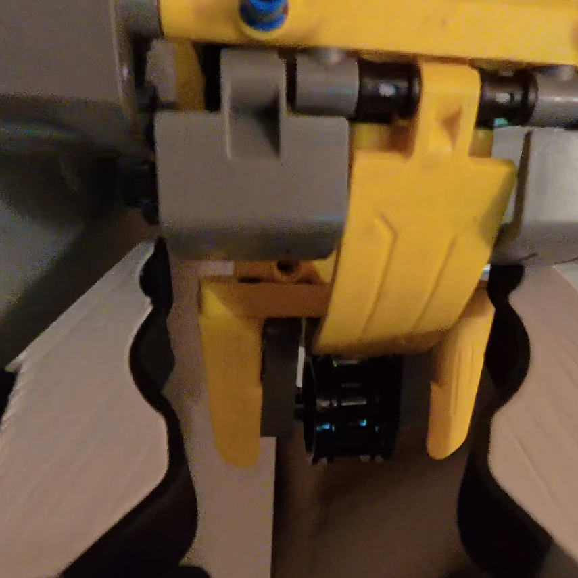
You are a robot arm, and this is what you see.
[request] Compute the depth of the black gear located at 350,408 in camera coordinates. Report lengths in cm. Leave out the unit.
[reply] 12.5
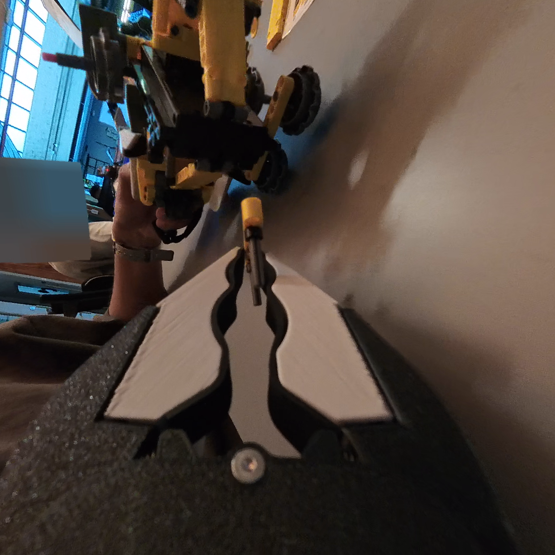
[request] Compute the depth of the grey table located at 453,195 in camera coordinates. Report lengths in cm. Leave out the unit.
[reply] 12.0
